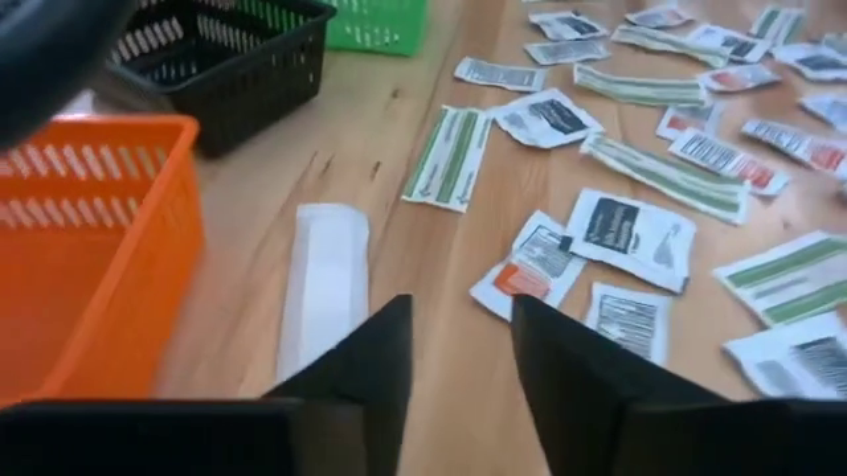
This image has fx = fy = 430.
Seen from the camera, the orange bin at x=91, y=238 lies at a depth of 19.6 cm.
The left-right offset of the orange bin with respect to the end effector is 16.5 cm to the left.
To grasp the white strip, the jaws have to slide left.
Distance from the claw tips to the green-striped packet is estimated at 15.3 cm.
Along the tool axis, the white strip sits beyond the tool tip by 6.8 cm.
